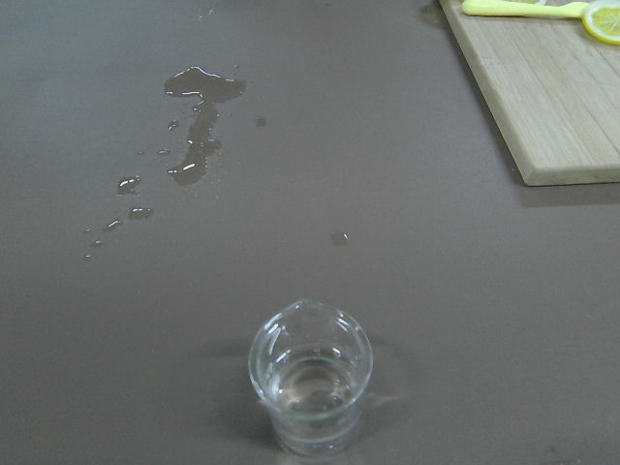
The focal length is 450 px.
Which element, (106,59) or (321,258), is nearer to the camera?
(321,258)

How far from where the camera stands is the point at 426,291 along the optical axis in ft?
0.884

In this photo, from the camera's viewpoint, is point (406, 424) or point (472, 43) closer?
point (406, 424)

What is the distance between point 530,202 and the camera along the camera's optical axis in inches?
12.23

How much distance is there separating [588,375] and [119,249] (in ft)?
0.948

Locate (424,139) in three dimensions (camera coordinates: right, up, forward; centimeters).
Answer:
(9.1, 7.4, 36.1)

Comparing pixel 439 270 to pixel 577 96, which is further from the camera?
pixel 577 96

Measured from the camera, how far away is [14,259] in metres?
0.301

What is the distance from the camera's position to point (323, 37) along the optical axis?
18.92 inches

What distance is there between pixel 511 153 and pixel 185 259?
9.85 inches

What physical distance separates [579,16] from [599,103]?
0.460ft

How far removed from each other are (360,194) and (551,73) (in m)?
0.210

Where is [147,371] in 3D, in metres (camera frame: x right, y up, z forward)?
(-0.089, -0.077, 0.245)

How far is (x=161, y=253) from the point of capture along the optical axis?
29.9 cm

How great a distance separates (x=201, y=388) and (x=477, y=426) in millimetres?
141

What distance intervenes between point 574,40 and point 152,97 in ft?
1.308

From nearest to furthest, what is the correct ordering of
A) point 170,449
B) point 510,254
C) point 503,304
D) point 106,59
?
point 170,449 → point 503,304 → point 510,254 → point 106,59

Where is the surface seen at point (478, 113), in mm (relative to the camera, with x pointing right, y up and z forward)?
(141, 99, 379)

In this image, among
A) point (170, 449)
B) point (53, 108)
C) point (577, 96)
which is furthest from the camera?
point (53, 108)

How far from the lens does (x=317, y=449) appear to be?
20.9cm

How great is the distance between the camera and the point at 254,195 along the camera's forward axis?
33.0cm

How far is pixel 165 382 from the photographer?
0.241 m

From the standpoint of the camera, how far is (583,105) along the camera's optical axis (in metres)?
0.351
